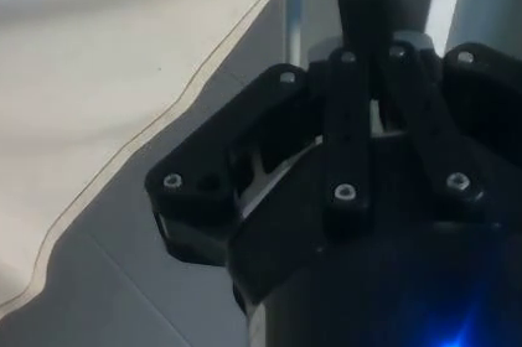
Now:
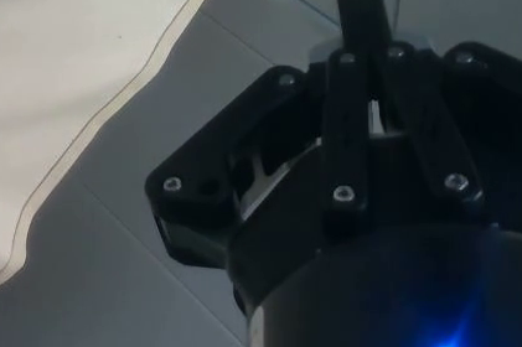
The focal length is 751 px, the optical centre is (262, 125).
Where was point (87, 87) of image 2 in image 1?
[123, 115]
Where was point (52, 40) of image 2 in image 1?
[98, 66]
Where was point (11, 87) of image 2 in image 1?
[54, 109]
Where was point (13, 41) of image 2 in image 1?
[62, 64]
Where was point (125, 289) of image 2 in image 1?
[117, 332]
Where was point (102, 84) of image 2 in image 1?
[136, 114]
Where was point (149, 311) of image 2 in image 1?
out of view
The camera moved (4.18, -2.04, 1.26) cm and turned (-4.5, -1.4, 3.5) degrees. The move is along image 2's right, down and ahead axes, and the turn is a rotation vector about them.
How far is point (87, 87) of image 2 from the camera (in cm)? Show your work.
In image 1: (123, 115)
Lens distortion: small
Without the rotation = (123, 115) rotated by (4.5, 1.4, -3.5) degrees = (139, 64)
Shift in x = 139 − 87 = 52 px
Pixels from centre = 139 − 262 = -123 px
Depth = (focal length × move right − pixels from centre × move ahead) / shift = (751 × 4.18 − (-123) × 1.26) / 52 = (3139.18 − (-154.98)) / 52 = 3294.16 / 52 = 63.3 cm
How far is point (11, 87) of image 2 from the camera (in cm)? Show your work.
In image 1: (54, 109)
Lens distortion: small
Without the rotation = (54, 109) rotated by (4.5, 1.4, -3.5) degrees = (70, 62)
Shift in x = 70 − 11 = 59 px
Pixels from centre = 70 − 262 = -192 px
Depth = (focal length × move right − pixels from centre × move ahead) / shift = (751 × 4.18 − (-192) × 1.26) / 59 = (3139.18 − (-241.92)) / 59 = 3381.1 / 59 = 57.3 cm
